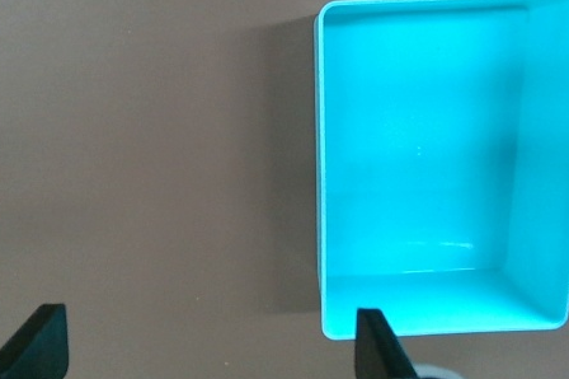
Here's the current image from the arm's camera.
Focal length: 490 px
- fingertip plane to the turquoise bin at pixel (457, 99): 366mm.
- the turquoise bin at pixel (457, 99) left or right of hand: Right.
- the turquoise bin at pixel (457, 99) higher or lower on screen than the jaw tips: Higher.
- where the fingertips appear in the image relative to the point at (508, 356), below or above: Above.
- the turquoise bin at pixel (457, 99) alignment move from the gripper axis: 238mm to the right / 60mm up.
